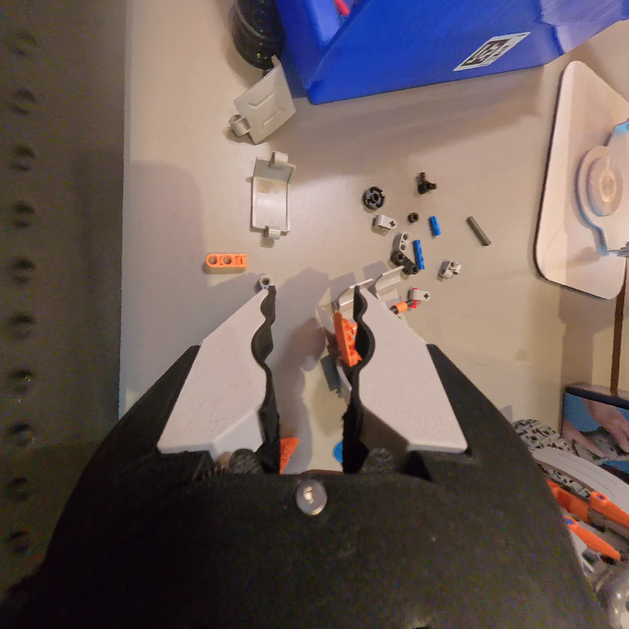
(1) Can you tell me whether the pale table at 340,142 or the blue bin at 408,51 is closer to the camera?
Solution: The blue bin
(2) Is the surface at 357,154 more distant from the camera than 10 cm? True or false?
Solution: True
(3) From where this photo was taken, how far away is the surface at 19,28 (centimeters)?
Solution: 10.9 cm
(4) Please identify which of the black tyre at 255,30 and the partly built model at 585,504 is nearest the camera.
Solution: The black tyre
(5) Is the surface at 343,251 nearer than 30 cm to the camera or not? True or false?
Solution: True
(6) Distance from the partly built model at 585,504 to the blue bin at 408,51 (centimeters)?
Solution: 29.4 cm
